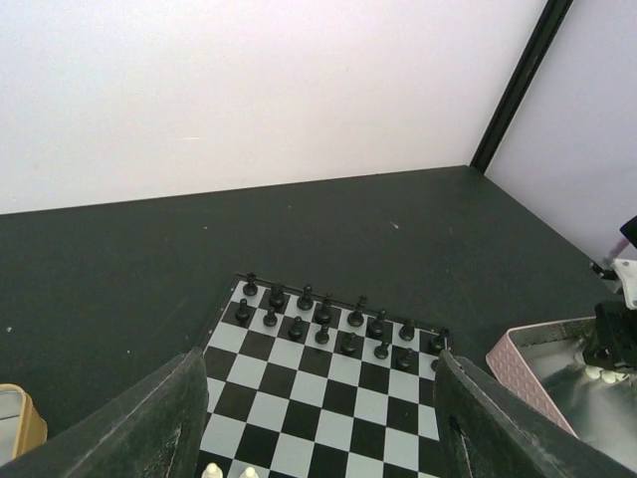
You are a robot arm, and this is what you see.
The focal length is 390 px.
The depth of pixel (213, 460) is 317 millimetres.
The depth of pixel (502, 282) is 577 millimetres.
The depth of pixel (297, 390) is 376 millimetres.
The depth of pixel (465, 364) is 82 millimetres.
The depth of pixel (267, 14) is 508 millimetres.
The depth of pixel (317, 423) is 355 millimetres.
